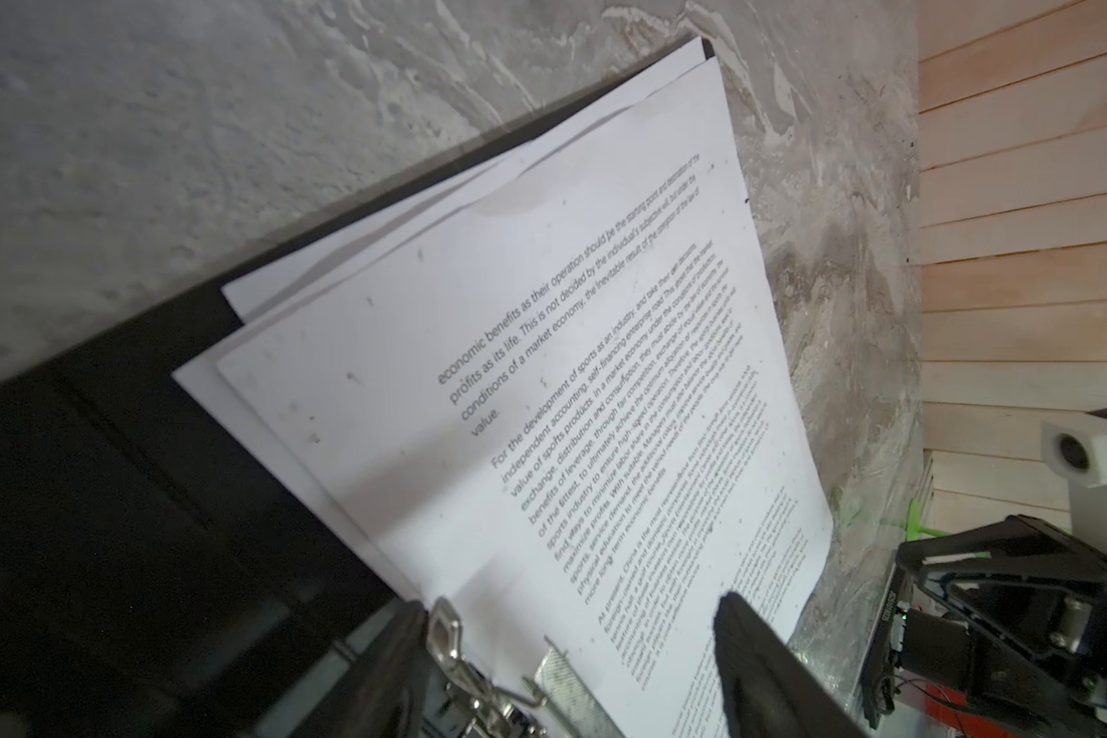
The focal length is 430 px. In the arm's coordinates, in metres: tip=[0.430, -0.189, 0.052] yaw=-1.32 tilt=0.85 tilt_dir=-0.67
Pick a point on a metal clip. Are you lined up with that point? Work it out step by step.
Metal clip: at (489, 718)
Going straight down, the gripper lands at: (486, 571)
Gap right in the picture ≈ 0.001 m
Gap up in the picture ≈ -0.038 m
Picture right, in the arm's axes = (cos(yaw), sin(yaw)) = (cos(-1.32), sin(-1.32)) = (0.248, -0.969)
Picture up, in the arm's axes = (-sin(yaw), cos(yaw)) = (0.969, 0.248)
Move = gap right × picture right + gap up × picture up = 0.001 × (0.248, -0.969) + (-0.038) × (0.969, 0.248) = (-0.037, -0.010) m
New position = tip + move = (0.430, -0.189) + (-0.037, -0.010) = (0.393, -0.199) m
Distance to move = √((-0.037)² + (-0.010)²) = 0.038 m
Lined up (within 0.02 m)? 0.038 ≥ 0.02, so no
